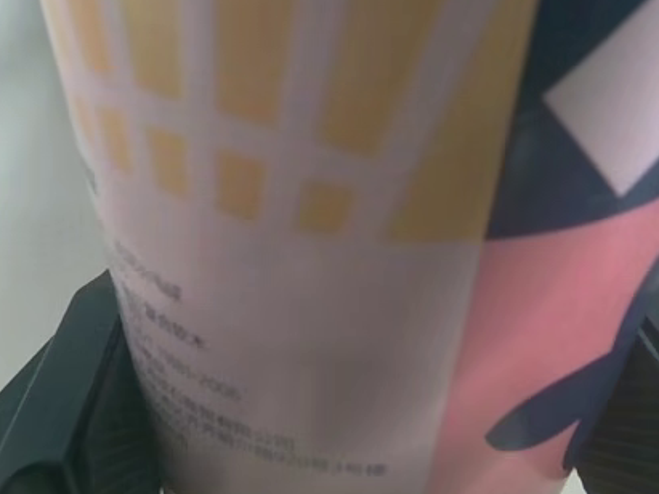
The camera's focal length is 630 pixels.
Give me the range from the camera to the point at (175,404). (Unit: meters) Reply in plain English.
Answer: The point at (175,404) lies at roughly 0.060 m from the camera.
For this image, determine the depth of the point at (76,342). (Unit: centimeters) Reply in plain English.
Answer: The point at (76,342) lies at roughly 6.5 cm from the camera.
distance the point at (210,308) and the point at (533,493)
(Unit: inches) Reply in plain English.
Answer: The 3D distance between the point at (210,308) and the point at (533,493) comes to 1.6 in.
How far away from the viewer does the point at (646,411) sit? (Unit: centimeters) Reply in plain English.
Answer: Measured from the camera, the point at (646,411) is 6.5 cm away.
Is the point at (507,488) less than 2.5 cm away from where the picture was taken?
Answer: no
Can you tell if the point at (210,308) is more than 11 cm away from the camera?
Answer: no
